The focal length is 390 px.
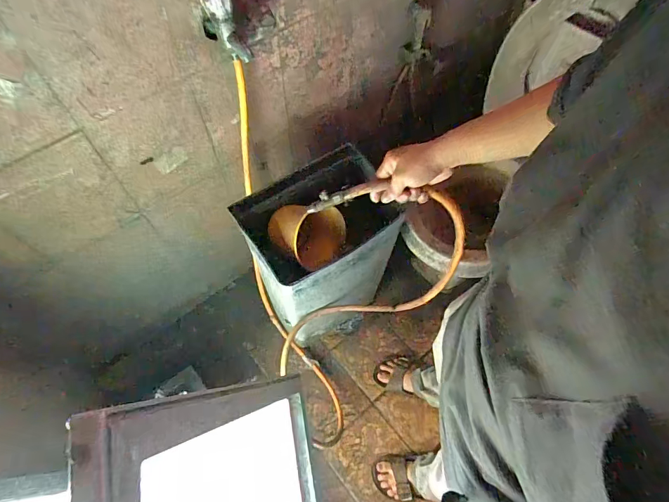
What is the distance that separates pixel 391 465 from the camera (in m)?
1.06

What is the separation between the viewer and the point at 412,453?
3.587 feet

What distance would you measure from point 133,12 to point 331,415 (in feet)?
3.37

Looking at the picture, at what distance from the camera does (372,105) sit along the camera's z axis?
1098mm

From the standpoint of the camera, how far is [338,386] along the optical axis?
1166 millimetres

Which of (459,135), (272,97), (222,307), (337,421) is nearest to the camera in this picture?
(459,135)

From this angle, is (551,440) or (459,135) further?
(459,135)

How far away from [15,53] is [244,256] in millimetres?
773

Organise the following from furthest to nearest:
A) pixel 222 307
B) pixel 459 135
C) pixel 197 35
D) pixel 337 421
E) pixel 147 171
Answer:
pixel 222 307
pixel 337 421
pixel 147 171
pixel 197 35
pixel 459 135

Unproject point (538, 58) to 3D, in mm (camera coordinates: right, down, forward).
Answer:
(476, -451, 936)

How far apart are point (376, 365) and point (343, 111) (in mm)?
744

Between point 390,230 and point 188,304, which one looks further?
point 188,304

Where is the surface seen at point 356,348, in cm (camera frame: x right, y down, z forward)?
(6.8, 30.5, 123.8)

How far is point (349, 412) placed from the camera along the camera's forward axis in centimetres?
113.6

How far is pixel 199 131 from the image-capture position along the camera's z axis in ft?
2.64

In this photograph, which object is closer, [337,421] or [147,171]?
[147,171]

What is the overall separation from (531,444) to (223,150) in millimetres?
804

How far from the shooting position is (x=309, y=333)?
111.5cm

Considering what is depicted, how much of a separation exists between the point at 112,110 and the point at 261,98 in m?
0.33

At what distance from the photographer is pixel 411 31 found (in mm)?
1009

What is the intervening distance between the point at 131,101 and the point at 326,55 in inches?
17.69

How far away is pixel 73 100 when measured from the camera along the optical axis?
59.5 centimetres

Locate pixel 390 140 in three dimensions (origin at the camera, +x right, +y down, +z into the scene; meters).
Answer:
(0.168, -0.336, 1.203)
